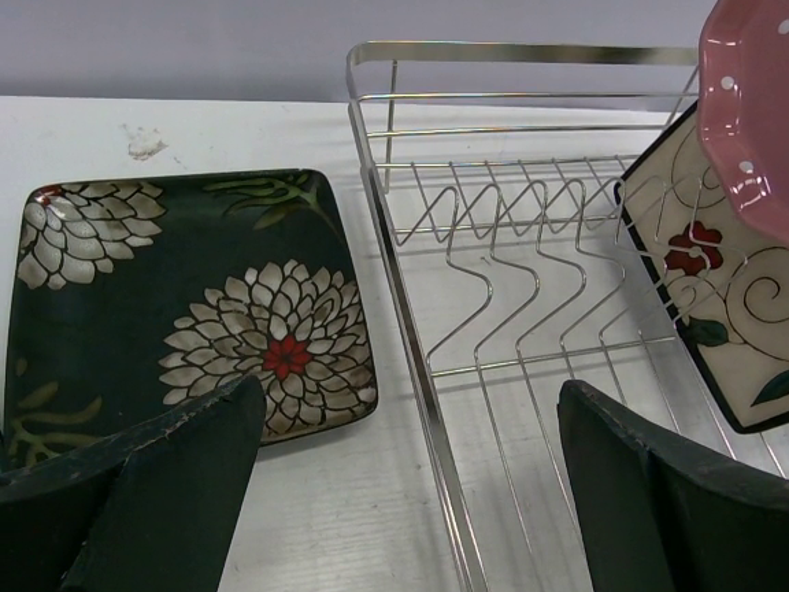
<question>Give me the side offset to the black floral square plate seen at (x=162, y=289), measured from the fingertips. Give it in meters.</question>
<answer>Roughly 0.163 m to the left for the black floral square plate seen at (x=162, y=289).</answer>
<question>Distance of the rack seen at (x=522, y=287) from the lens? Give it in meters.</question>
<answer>I'd estimate 0.399 m.</answer>
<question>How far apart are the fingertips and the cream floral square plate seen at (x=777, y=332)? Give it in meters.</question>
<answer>I'd put it at 0.275 m.</answer>
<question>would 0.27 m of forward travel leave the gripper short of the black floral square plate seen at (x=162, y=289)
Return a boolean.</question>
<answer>false</answer>
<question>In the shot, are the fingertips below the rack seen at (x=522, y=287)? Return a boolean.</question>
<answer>True.</answer>
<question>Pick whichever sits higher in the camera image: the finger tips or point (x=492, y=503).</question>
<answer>In the camera image, the finger tips appear higher than point (x=492, y=503).</answer>
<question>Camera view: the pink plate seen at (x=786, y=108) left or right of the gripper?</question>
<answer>Hmm, right.</answer>
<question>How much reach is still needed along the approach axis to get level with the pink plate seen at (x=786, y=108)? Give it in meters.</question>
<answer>Roughly 0.197 m.</answer>
